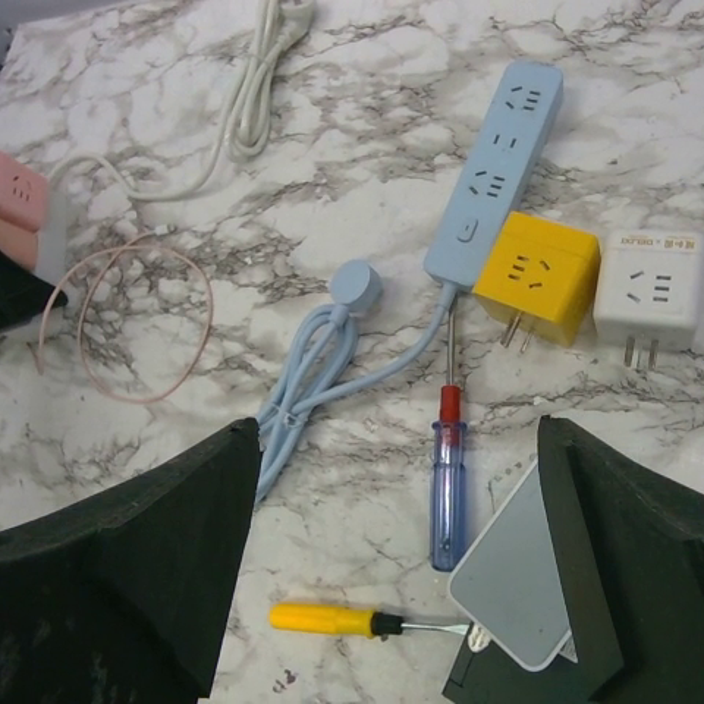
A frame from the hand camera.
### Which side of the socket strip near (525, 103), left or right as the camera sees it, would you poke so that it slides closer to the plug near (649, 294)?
left

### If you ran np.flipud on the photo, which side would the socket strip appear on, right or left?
right

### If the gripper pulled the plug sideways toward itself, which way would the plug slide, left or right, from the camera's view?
left

